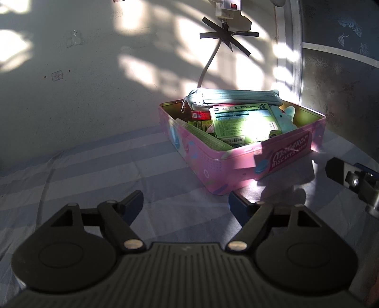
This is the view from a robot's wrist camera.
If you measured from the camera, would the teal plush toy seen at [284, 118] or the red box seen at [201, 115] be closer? teal plush toy
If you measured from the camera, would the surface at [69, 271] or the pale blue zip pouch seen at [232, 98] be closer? surface at [69, 271]
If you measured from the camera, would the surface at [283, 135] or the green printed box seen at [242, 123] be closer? surface at [283, 135]
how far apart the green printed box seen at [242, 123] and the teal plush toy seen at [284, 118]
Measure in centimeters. 11.2
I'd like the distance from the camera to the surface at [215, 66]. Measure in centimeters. 49.8
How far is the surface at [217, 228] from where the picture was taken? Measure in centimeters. 19.7
